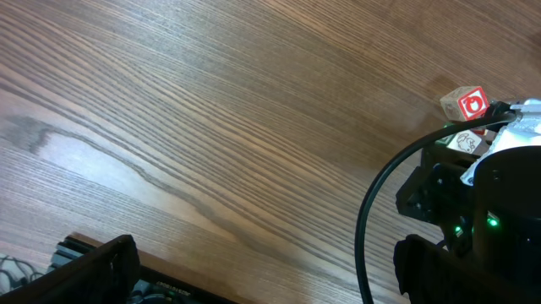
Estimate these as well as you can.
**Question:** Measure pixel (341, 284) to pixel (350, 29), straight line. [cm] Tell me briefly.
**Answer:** roughly 32.7 cm

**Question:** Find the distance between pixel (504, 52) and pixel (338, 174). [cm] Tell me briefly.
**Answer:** Approximately 24.1 cm.

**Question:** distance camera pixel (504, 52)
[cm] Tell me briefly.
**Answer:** About 32.1 cm.

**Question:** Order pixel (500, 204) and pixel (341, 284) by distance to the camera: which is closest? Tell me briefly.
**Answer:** That would be pixel (500, 204).

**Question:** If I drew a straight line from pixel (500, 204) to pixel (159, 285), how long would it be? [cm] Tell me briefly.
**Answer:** I get 35.2 cm.

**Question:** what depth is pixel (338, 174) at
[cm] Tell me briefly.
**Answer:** The depth is 34.2 cm.

